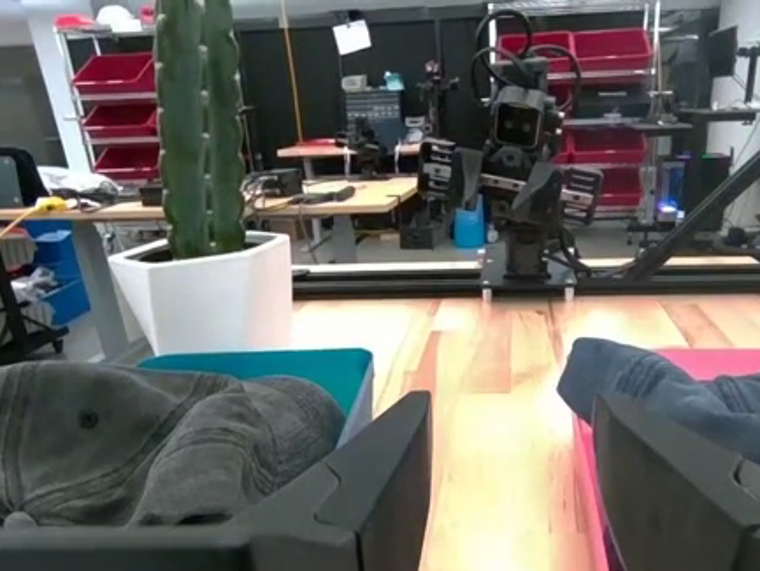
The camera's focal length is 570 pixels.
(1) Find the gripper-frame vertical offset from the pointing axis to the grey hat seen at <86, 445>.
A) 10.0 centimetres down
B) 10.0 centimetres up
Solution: A)
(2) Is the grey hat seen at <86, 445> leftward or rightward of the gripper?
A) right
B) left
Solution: B)
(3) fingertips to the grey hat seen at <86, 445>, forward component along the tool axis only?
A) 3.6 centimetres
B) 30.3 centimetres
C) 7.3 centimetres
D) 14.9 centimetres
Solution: D)
